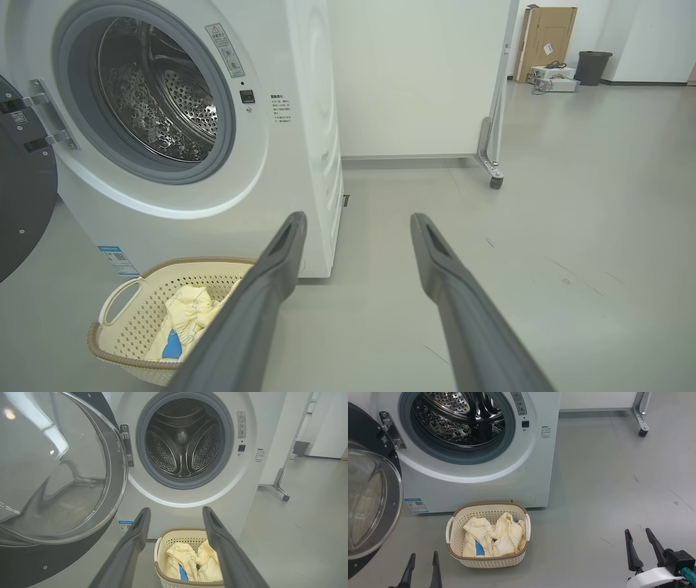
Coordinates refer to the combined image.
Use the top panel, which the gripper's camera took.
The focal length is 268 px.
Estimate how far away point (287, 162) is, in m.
0.502
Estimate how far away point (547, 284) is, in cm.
66.2
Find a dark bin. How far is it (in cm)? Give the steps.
Pixel: (593, 64)
Edges: (589, 85), (596, 51)
Size in pixels = √((596 - 589)² + (85 - 51)²) = 35 px
Real size ≈ 28.3 cm
Depth = focal length × real size / size in pixels = 268 × 28.3 / 35 = 216.7 cm
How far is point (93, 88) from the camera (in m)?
0.505
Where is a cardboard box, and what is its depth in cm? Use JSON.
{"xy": [544, 38], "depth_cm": 244.1}
